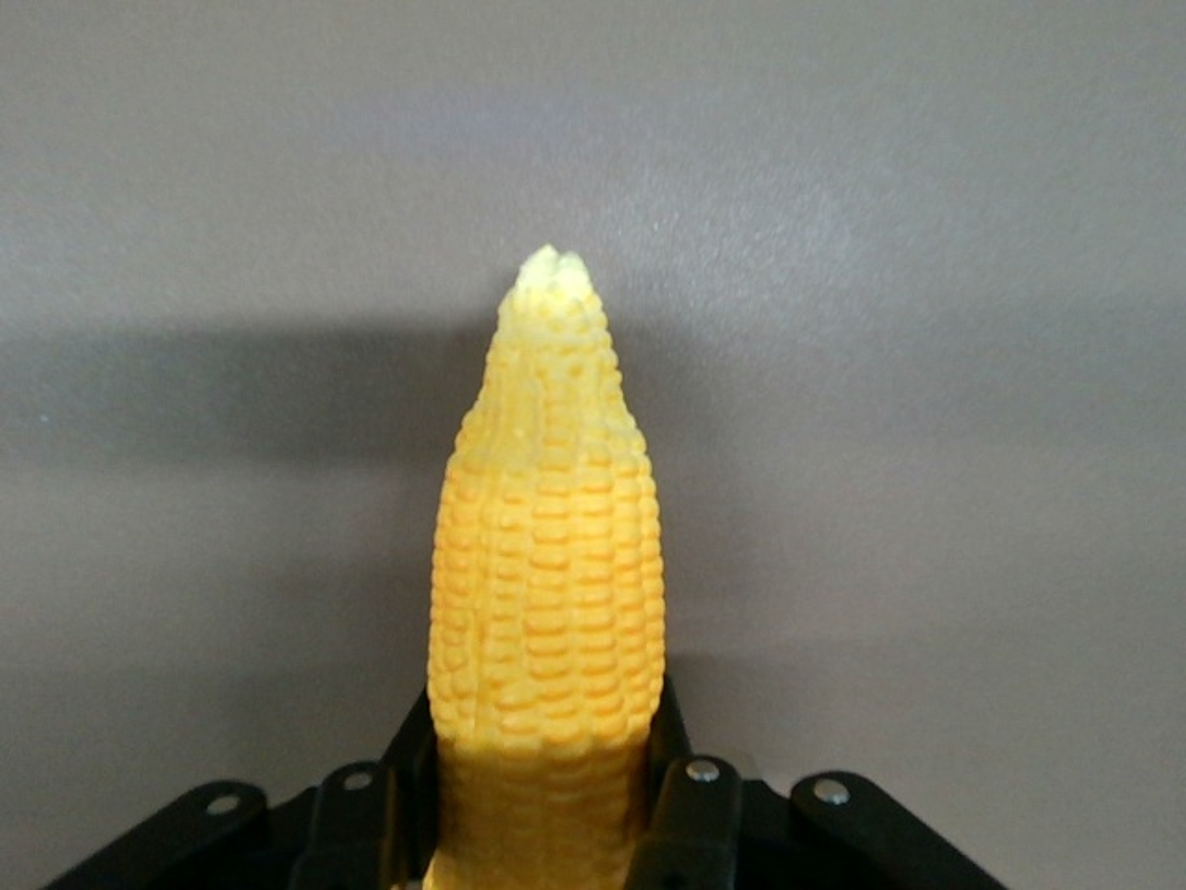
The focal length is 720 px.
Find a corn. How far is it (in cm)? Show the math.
Location: (545, 638)
Edge pixels: (435, 567), (661, 569)
Apparent span = √((661 - 435)² + (569 - 567)²) = 226 px
Actual span ≈ 4.1 cm
Depth = focal length × actual span / apparent span = 720 × 4.1 / 226 = 13.1 cm
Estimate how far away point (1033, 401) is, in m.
0.15
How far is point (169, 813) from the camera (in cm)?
10.5
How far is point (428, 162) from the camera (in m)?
0.14
